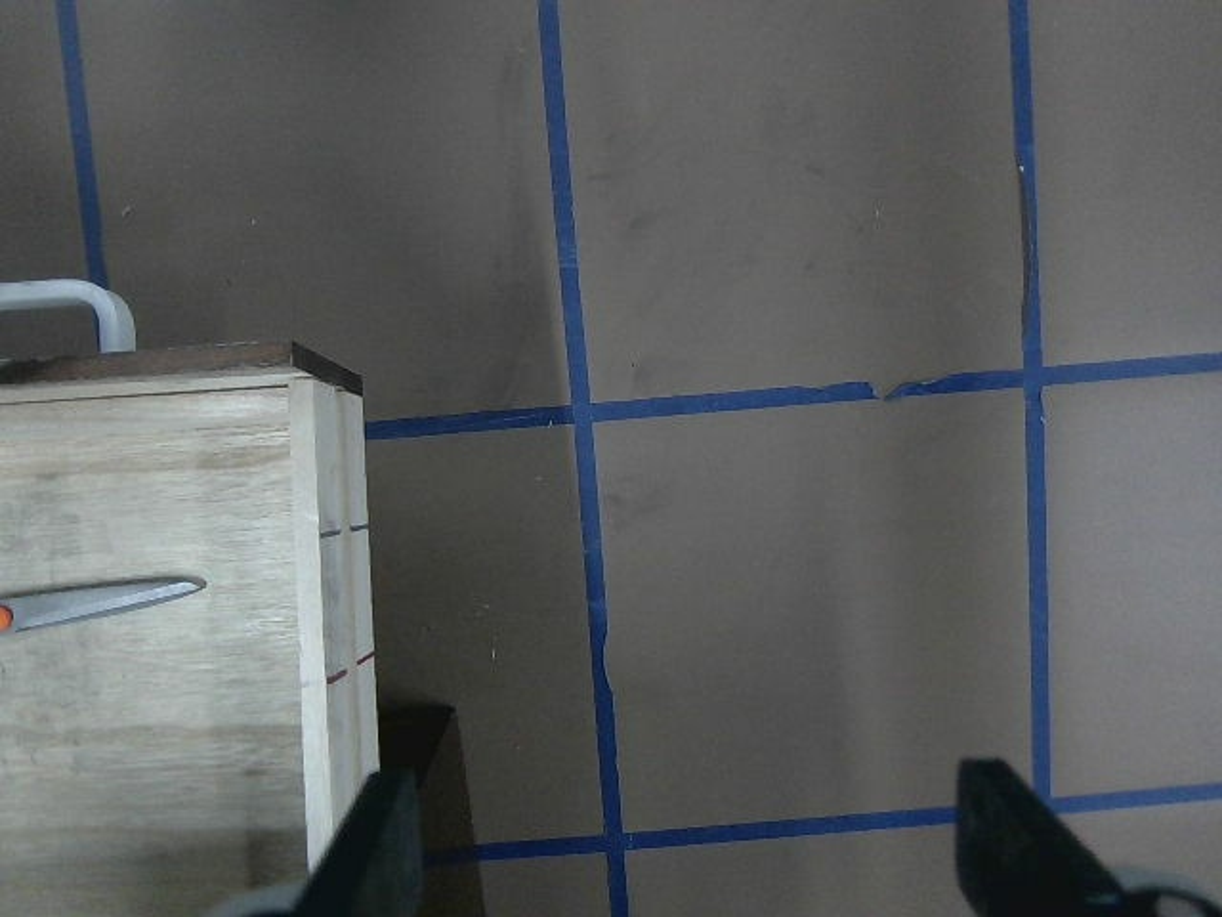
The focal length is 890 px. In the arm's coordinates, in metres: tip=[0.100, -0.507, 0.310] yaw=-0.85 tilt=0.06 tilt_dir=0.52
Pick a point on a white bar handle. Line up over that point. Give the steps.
White bar handle: pixel (31, 295)
Going straight down, the gripper lands at: (636, 541)
Error right in the image ≈ -0.227 m
Error up in the image ≈ 0.117 m
Image right, in the arm's axes = (cos(yaw), sin(yaw)) = (cos(-0.85), sin(-0.85)) = (0.660, -0.751)
Image up, in the arm's axes = (-sin(yaw), cos(yaw)) = (0.751, 0.660)
Move = error right × image right + error up × image up = -0.227 × (0.660, -0.751) + 0.117 × (0.751, 0.660) = (-0.062, 0.248) m
New position = tip + move = (0.100, -0.507) + (-0.062, 0.248) = (0.038, -0.259) m
Distance to move = √((-0.062)² + 0.248²) = 0.256 m
Lined up before the move (within 0.02 m)? 0.256 ≥ 0.02, so no
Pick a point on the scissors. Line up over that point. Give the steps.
Scissors: pixel (79, 602)
Going straight down, the gripper lands at: (636, 541)
Error right in the image ≈ -0.229 m
Error up in the image ≈ -0.004 m
Image right, in the arm's axes = (cos(yaw), sin(yaw)) = (cos(-0.85), sin(-0.85)) = (0.660, -0.751)
Image up, in the arm's axes = (-sin(yaw), cos(yaw)) = (0.751, 0.660)
Move = error right × image right + error up × image up = -0.229 × (0.660, -0.751) + (-0.004) × (0.751, 0.660) = (-0.154, 0.169) m
New position = tip + move = (0.100, -0.507) + (-0.154, 0.169) = (-0.054, -0.338) m
Distance to move = √((-0.154)² + 0.169²) = 0.229 m
Lined up before the move (within 0.02 m)? 0.229 ≥ 0.02, so no
